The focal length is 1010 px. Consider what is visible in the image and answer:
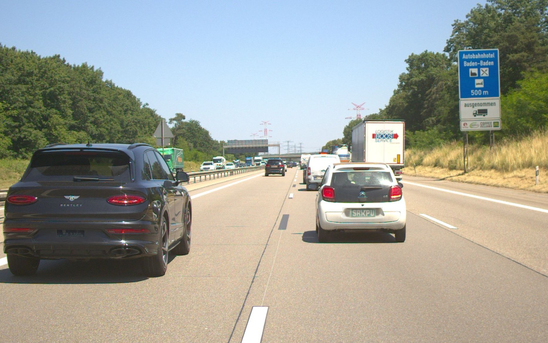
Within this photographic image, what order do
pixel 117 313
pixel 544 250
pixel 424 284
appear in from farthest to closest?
pixel 544 250
pixel 424 284
pixel 117 313

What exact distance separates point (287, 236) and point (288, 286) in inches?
295

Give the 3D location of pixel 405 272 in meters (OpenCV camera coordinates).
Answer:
(1.73, 1.31, 13.34)

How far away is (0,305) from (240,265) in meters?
4.48

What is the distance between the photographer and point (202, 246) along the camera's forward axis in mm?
17161

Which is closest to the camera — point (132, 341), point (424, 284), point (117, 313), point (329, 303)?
point (132, 341)

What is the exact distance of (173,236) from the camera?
1342 centimetres

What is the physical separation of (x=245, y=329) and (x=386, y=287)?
3250mm

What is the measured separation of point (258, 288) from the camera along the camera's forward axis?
11699 millimetres

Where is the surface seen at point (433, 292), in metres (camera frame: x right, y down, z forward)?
(1.79, 1.34, 11.35)

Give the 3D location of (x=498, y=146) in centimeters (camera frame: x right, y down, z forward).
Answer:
(1741, -192, 7874)

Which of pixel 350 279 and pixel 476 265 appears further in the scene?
pixel 476 265

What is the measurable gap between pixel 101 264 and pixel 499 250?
7.74 m

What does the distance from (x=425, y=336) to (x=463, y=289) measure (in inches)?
127

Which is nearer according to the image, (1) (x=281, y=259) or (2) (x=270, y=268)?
(2) (x=270, y=268)

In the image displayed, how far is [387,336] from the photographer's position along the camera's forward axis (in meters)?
8.66

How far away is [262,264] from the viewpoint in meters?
14.4

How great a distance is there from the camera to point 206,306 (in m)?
10.3

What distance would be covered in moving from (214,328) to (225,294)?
2128mm

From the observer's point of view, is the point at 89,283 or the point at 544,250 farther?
the point at 544,250

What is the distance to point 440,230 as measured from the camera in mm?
20464

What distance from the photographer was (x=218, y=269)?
13776 mm

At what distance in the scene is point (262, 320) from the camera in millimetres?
9455
